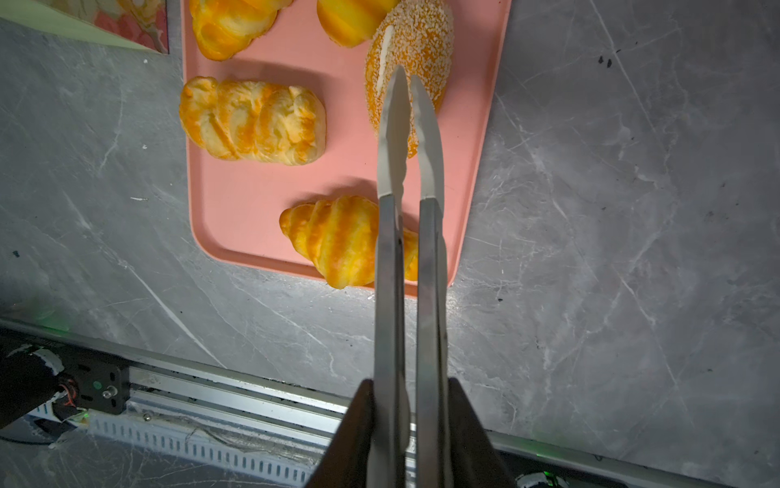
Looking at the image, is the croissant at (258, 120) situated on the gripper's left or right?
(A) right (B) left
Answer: B
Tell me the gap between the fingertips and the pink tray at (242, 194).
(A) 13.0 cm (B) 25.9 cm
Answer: B
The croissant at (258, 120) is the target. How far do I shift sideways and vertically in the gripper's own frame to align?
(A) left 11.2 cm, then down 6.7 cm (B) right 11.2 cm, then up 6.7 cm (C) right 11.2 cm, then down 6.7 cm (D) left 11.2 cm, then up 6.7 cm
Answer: D
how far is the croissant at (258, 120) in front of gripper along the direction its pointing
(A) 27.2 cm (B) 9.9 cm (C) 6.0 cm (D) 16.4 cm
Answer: D
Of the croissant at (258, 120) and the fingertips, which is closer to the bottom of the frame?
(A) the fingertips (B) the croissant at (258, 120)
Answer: A
